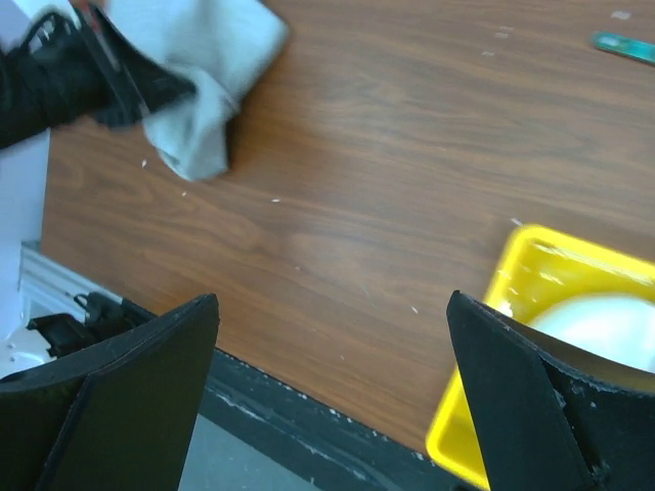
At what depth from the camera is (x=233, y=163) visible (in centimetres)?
52.3

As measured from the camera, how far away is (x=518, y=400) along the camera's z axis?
9.3 centimetres

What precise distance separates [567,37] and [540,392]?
394 mm

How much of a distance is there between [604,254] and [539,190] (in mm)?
93

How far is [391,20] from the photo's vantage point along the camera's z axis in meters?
0.42

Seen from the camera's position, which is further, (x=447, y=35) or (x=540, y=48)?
(x=447, y=35)

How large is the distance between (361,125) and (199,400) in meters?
0.38

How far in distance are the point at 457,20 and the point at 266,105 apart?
23.4 centimetres

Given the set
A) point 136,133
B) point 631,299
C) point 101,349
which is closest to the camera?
point 101,349

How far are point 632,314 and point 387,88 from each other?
1.033 ft

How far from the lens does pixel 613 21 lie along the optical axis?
13.61 inches

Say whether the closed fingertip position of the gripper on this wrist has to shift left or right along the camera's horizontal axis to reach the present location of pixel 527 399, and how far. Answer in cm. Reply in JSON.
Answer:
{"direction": "right", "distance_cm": 4.4}

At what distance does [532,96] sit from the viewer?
0.38 metres

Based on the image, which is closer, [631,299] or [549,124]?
[631,299]

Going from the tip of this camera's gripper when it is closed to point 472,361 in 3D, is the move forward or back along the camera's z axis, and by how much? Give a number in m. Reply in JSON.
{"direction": "back", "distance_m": 0.026}

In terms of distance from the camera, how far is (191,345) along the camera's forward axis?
12.2cm

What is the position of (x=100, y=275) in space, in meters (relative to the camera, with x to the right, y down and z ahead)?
(-0.386, 0.039, 0.656)

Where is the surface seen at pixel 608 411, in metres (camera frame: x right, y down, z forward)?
(0.043, 0.025, 0.062)

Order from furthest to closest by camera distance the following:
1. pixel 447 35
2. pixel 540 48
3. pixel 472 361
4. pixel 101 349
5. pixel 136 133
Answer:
pixel 136 133 → pixel 447 35 → pixel 540 48 → pixel 472 361 → pixel 101 349

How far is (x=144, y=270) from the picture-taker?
0.61 metres

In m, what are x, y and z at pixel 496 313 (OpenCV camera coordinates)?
(0.048, 0.018, 0.119)

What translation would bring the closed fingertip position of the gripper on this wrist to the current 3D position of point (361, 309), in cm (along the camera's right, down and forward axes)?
(3.2, 4.9, 32.4)

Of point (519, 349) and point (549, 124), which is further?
point (549, 124)

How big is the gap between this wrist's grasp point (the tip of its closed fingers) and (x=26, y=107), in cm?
30.4

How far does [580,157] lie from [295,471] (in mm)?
500

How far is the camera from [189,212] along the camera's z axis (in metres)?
0.56

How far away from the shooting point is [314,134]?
0.47m
